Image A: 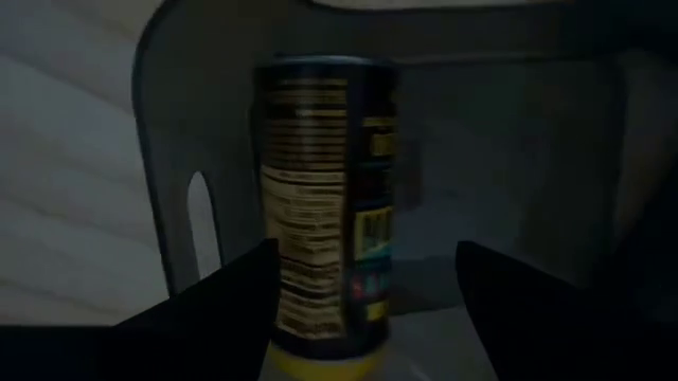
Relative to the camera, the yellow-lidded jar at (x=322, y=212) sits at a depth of 10.6 cm.
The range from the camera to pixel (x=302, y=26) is 14.0 cm.
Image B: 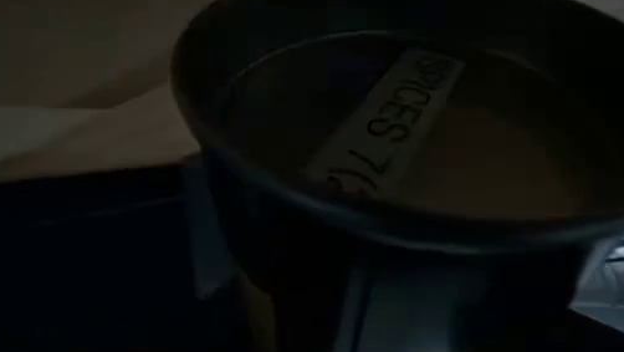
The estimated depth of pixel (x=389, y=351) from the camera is 6.6 cm.
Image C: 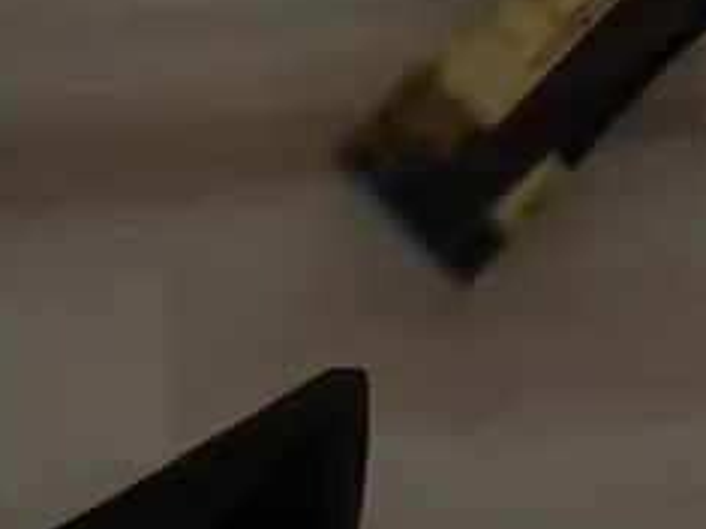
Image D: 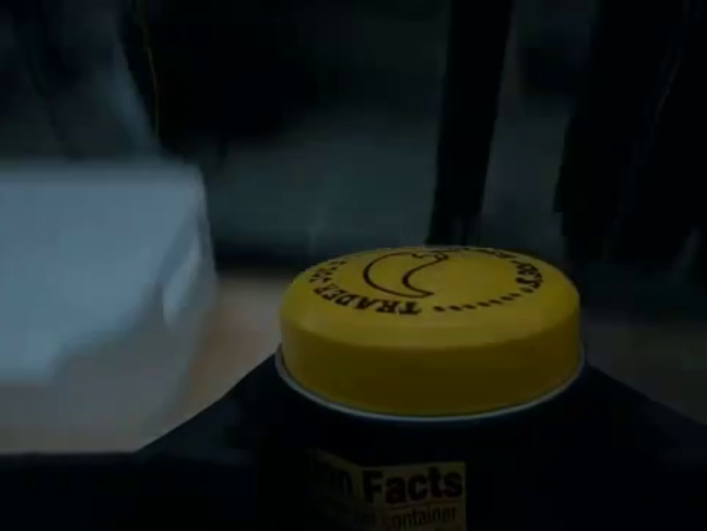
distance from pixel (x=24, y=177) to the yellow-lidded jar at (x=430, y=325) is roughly 35.6 cm
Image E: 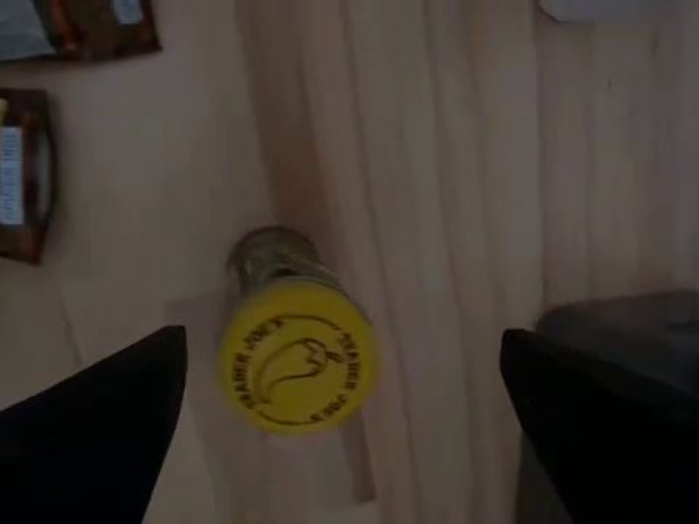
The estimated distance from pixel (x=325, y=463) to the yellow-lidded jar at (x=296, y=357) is 17.3 cm.
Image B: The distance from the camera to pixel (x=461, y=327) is 6.2 cm.
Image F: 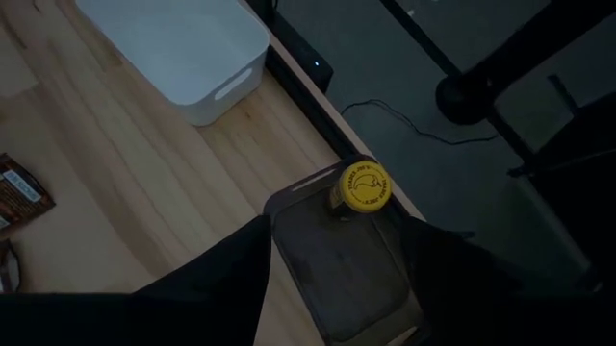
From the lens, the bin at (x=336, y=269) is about 38.6 cm away.
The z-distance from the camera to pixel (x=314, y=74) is 84.9 cm.
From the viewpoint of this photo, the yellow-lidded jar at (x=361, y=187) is 29.9 cm away.
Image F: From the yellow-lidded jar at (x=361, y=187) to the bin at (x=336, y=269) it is 13.7 cm.
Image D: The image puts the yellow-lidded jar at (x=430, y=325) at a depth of 6.5 cm.
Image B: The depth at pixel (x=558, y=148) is 9.4 cm.
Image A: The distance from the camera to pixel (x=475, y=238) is 17.0 cm.
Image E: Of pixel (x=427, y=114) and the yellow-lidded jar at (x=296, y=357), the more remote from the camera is pixel (x=427, y=114).
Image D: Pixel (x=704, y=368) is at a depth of 27.4 cm.
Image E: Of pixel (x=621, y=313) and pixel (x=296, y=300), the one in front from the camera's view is pixel (x=296, y=300).
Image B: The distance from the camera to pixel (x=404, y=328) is 6.2 cm.
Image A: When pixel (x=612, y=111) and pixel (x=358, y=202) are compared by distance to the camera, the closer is pixel (x=358, y=202).
